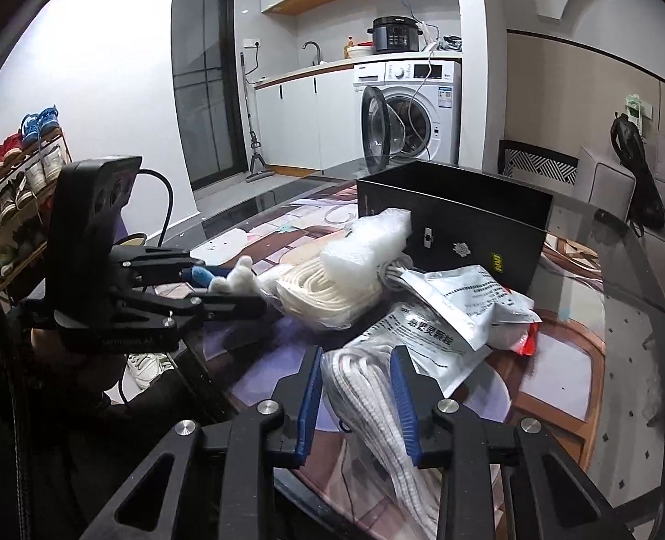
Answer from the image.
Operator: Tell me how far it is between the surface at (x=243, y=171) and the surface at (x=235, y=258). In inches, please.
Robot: 92.9
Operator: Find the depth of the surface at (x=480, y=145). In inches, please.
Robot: 43.4
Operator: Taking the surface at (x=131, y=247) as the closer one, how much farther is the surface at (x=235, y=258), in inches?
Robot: 4.1
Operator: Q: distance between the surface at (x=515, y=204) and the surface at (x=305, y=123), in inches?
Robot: 77.5
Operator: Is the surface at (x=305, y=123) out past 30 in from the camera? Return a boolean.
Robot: True
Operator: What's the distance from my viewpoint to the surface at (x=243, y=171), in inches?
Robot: 93.2
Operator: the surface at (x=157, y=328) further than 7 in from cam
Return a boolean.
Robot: False
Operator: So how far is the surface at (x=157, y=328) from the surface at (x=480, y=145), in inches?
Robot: 55.5
